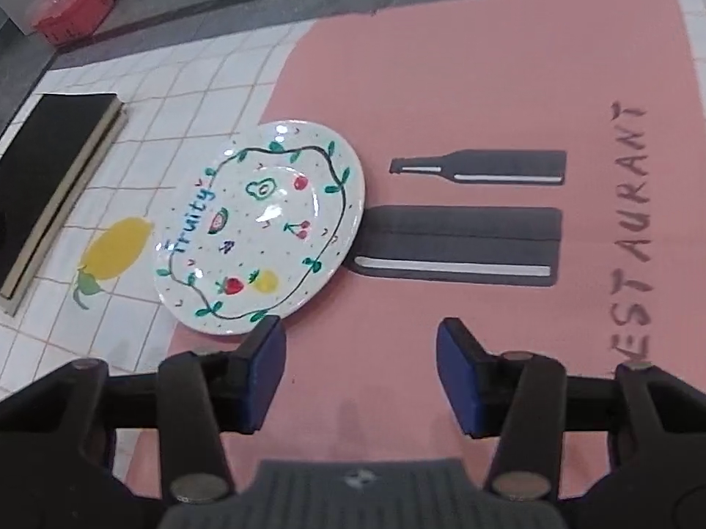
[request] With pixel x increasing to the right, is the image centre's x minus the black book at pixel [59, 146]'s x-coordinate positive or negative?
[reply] positive
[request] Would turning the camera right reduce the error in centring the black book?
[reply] no
